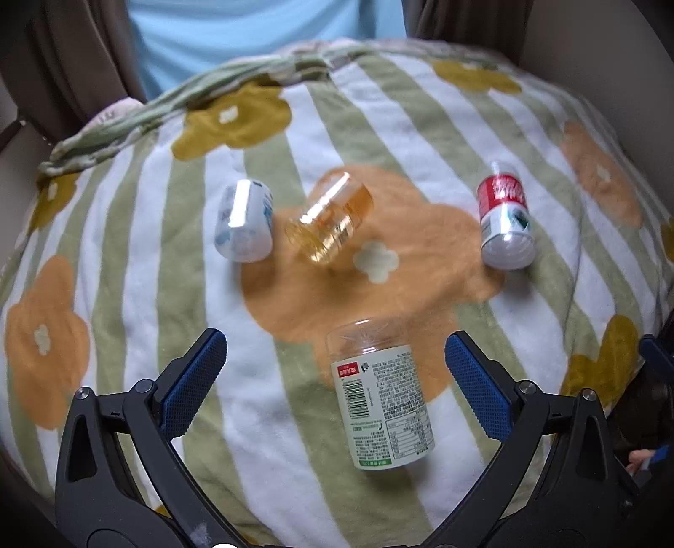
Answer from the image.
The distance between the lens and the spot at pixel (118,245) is 298 millimetres.
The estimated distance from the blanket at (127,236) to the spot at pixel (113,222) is 58 millimetres.
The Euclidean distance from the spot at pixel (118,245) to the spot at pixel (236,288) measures 242 millimetres.
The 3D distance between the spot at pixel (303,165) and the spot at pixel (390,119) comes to 172 millimetres.
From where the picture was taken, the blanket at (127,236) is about 304 millimetres away.
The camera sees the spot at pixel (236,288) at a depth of 260 millimetres.
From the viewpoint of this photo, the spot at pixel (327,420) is 190 millimetres away.
